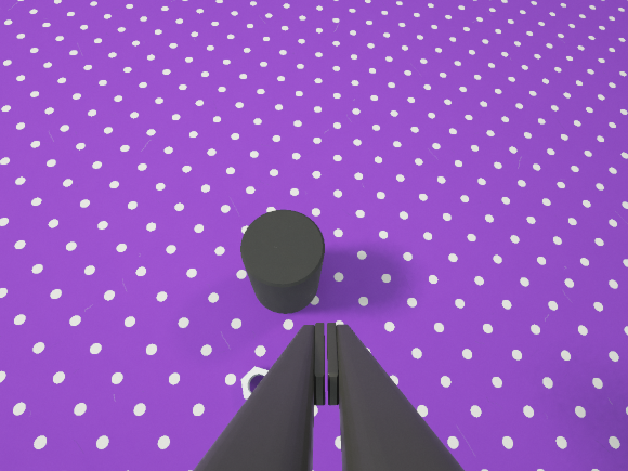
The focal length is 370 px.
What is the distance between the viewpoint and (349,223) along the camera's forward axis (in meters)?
0.294

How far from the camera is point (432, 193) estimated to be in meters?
0.309

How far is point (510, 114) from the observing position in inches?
13.78

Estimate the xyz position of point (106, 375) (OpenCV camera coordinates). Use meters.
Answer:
(-0.133, 0.090, 0.243)

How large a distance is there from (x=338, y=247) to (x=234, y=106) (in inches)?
6.51

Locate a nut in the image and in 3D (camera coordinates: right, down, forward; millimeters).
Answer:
(248, 379), at (-41, 91, 235)

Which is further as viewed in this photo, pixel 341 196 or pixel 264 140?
pixel 264 140

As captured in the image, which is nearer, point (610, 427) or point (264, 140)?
point (610, 427)

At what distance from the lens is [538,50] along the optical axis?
390 millimetres

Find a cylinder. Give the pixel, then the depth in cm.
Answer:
(284, 259), 20.7 cm

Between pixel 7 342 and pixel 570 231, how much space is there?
1.387 ft

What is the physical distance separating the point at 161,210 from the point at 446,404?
250mm

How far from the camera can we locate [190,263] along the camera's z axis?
27.5 cm

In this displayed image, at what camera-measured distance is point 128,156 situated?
1.022 feet

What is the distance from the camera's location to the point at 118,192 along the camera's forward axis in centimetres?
29.7

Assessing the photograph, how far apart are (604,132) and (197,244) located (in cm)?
38.7

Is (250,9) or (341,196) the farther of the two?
(250,9)

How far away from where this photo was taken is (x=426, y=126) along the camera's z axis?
0.339 m

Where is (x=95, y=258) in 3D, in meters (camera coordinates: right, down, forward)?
(-0.159, 0.016, 0.274)
